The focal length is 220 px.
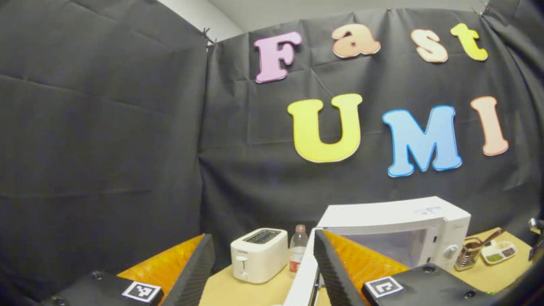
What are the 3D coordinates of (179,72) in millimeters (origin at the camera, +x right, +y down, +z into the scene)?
(-508, -500, 1025)

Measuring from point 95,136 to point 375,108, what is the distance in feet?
3.880

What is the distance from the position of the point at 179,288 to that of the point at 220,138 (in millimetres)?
1067

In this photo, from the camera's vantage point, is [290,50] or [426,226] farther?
[290,50]

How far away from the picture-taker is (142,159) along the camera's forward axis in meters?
0.802

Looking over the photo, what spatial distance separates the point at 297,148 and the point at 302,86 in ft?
1.162

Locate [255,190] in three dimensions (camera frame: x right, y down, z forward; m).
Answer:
(-0.079, 0.207, 1.020)

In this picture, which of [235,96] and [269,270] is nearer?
[269,270]

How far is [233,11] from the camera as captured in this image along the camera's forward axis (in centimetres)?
211.3

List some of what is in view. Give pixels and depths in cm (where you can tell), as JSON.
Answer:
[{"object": "white toaster", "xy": [258, 254], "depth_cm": 60.5}, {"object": "white microwave", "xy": [399, 228], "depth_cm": 44.4}, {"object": "water bottle", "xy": [298, 243]}]

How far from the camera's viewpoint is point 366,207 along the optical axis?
26.45 inches

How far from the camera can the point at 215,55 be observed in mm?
1239

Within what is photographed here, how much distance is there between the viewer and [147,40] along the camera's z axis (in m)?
0.807

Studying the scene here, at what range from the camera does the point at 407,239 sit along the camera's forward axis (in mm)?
499

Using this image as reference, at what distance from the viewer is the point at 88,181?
56.1cm

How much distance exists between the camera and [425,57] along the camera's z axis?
30.31 inches

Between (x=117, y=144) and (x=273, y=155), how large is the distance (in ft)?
2.301

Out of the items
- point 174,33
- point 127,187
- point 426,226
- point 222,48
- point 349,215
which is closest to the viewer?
point 426,226
